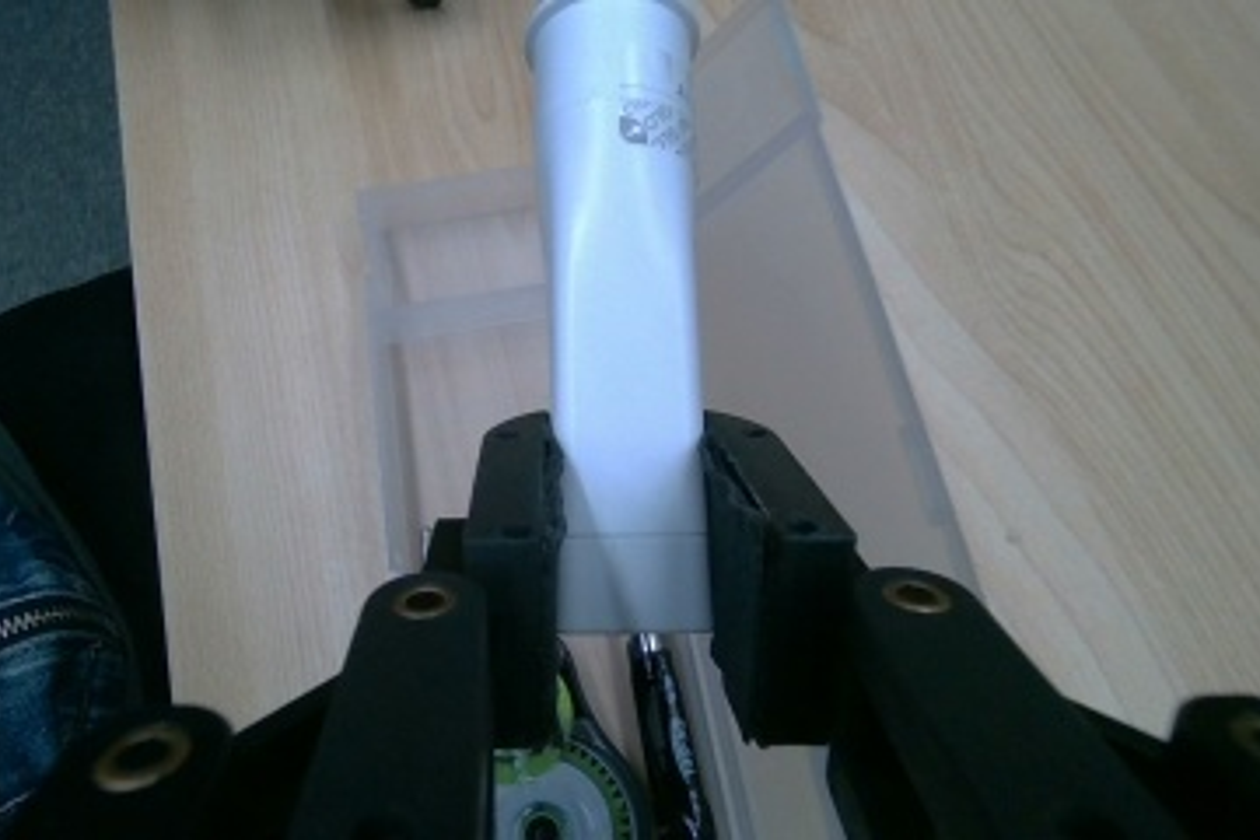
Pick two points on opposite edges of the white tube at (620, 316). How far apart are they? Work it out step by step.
Physical size ≈ 2.0 cm
Edges: (550, 318), (697, 314)
Size in pixels = √((697 − 550)² + (318 − 314)²) = 147 px
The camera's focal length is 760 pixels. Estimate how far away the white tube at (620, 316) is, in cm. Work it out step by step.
Distance = focal length × physical size ÷ size in pixels = 760 × 2.0 ÷ 147 = 10.3 cm
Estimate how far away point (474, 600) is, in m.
0.070
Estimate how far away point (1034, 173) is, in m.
0.253
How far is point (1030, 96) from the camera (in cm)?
26.3
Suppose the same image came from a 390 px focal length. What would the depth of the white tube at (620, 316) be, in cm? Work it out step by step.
Distance = focal length × physical size ÷ size in pixels = 390 × 2.0 ÷ 147 = 5.3 cm
